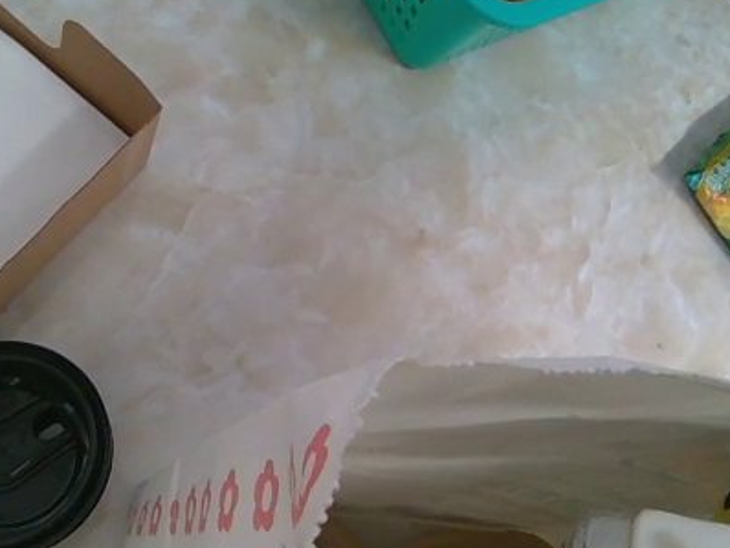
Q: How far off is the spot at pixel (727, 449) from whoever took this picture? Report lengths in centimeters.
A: 20.3 cm.
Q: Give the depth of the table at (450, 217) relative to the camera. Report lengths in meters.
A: 0.446 m.
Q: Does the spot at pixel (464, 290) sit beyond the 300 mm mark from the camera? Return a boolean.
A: True
